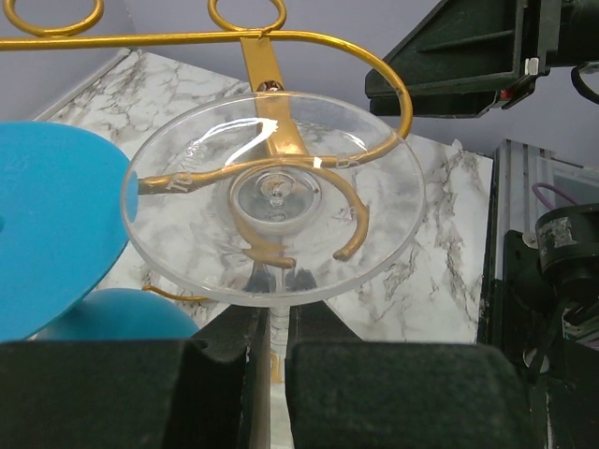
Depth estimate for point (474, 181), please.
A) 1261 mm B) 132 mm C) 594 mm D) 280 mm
C

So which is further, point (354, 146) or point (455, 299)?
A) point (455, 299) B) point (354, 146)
A

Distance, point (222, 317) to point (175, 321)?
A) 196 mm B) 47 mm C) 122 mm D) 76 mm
D

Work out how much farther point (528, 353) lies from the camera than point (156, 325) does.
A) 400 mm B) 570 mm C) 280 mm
C

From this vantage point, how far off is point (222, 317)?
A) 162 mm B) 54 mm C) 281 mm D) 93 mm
D

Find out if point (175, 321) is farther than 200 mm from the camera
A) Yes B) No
B

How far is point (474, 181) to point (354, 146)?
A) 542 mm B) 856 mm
A

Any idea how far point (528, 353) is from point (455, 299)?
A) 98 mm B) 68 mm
A

